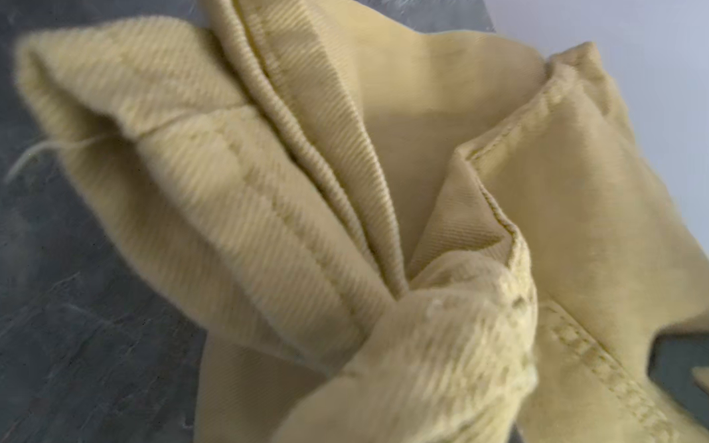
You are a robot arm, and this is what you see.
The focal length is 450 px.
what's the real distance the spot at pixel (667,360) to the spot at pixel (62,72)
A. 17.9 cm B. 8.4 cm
A
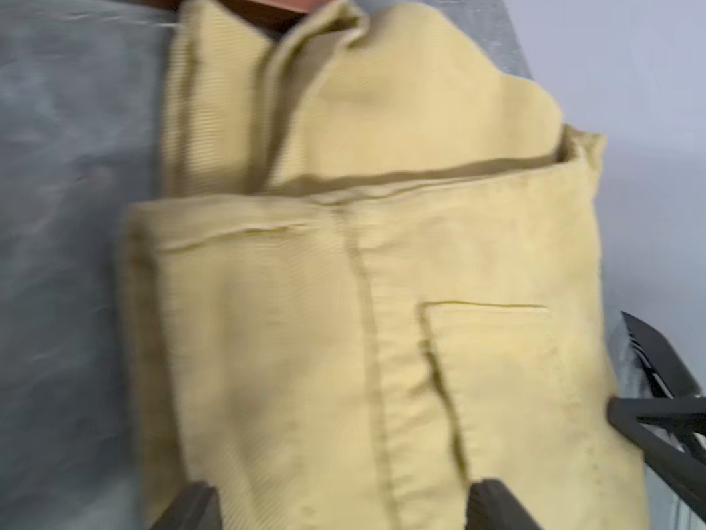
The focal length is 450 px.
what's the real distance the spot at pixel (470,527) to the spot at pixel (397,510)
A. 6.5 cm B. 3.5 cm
A
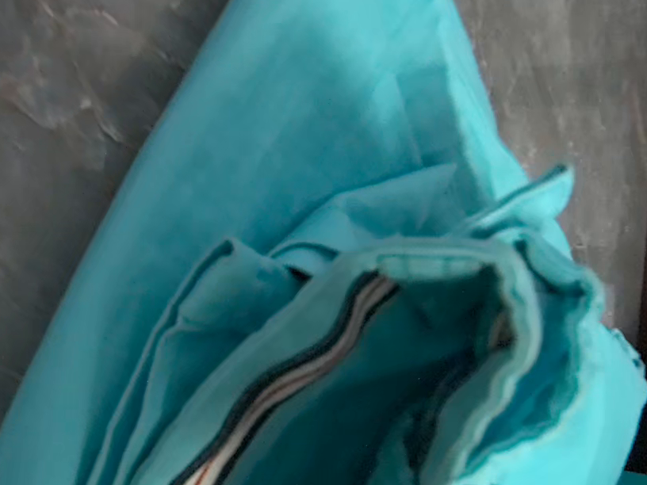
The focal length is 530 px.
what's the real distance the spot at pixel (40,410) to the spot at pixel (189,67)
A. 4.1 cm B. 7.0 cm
B
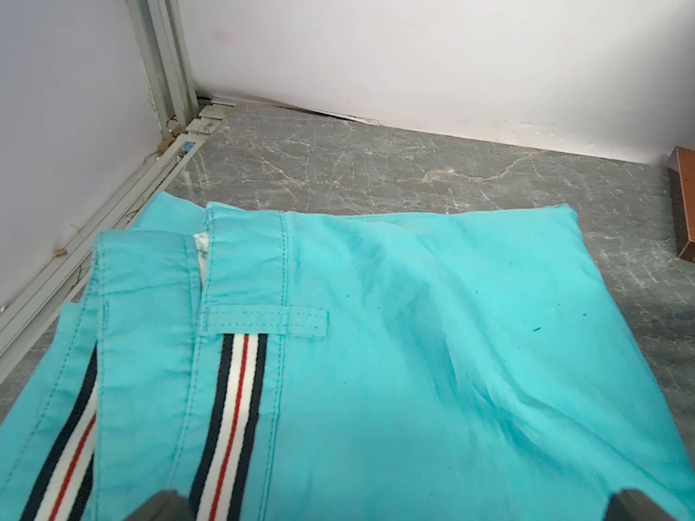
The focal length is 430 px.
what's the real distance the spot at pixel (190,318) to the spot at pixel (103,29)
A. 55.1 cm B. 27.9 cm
B
